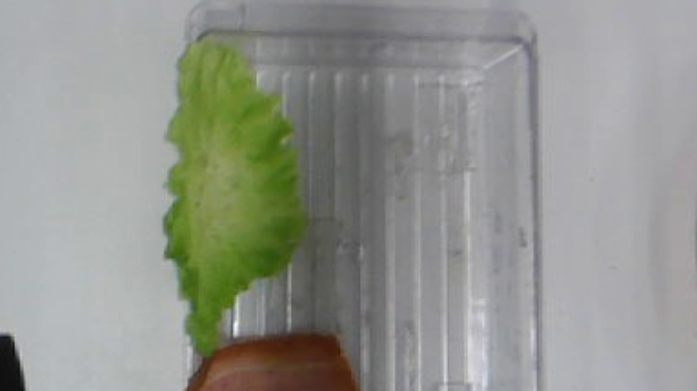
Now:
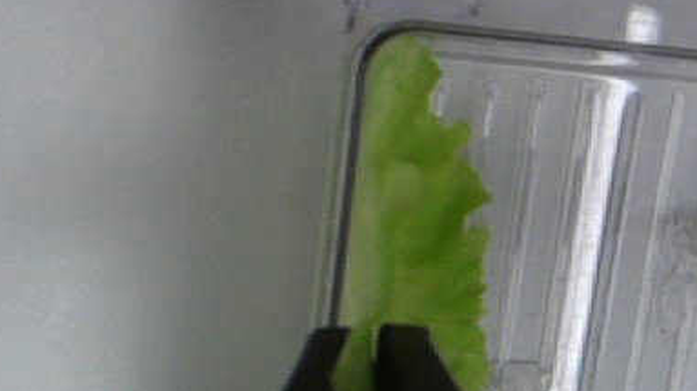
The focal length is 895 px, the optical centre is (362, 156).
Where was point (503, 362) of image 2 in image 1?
[313, 220]
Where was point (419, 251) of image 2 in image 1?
[254, 155]
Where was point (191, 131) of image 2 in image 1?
[139, 107]
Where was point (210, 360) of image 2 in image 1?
[156, 224]
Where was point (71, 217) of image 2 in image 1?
[82, 152]
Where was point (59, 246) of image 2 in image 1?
[77, 167]
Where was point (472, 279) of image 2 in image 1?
[289, 173]
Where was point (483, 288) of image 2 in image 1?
[296, 179]
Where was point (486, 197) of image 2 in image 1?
[293, 131]
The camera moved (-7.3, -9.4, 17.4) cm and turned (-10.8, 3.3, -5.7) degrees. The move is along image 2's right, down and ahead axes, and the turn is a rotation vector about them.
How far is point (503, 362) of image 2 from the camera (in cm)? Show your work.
Same point in image 1: (313, 220)
Lens distortion: small
Corrected for the turn = (313, 220) rotated by (10.8, -3.3, 5.7) degrees = (263, 43)
Parallax in y = 43 - 362 = -319 px
Pixels from centre = 43 - 156 = -113 px
Depth = (focal length * move down - pixels from centre * move ahead) / parallax = (895 * (-9.4) - (-113) * 17.4) / (-319) = (-8413 - (-1966.2)) / (-319) = -6446.8 / (-319) = 20.2 cm
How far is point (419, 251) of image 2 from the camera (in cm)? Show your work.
Same point in image 1: (254, 155)
Lens distortion: small
Corrected for the turn = (254, 155) rotated by (10.8, -3.3, 5.7) degrees = (208, -30)
Parallax in y = -30 - 251 = -281 px
Pixels from centre = -30 - 156 = -186 px
Depth = (focal length * move down - pixels from centre * move ahead) / parallax = (895 * (-9.4) - (-186) * 17.4) / (-281) = (-8413 - (-3236.4)) / (-281) = -5176.6 / (-281) = 18.4 cm
